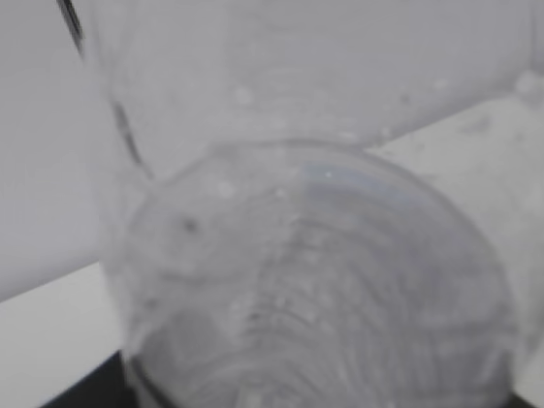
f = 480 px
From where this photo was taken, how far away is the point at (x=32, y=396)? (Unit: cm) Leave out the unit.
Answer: 27.9
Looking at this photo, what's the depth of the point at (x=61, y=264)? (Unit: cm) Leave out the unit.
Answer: 38.2
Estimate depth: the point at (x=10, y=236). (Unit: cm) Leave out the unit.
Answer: 35.9
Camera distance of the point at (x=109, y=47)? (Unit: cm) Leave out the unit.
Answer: 31.8
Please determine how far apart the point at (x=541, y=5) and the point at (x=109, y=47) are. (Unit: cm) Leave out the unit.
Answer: 37.7
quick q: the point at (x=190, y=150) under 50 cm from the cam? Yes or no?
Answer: yes
